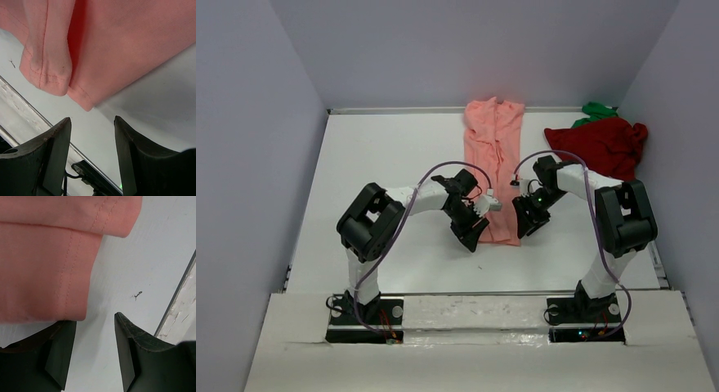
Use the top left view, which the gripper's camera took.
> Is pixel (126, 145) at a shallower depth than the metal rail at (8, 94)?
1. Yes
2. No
1. Yes
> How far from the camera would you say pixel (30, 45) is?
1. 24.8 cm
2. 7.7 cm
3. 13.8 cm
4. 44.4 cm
3. 13.8 cm
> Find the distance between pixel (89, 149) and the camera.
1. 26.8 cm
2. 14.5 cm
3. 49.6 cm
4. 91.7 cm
1. 26.8 cm
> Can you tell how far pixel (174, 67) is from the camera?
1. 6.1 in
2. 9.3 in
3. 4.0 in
3. 4.0 in
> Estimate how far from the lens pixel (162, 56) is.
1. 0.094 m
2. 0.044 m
1. 0.094 m
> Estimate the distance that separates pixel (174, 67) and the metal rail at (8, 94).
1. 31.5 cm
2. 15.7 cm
1. 31.5 cm
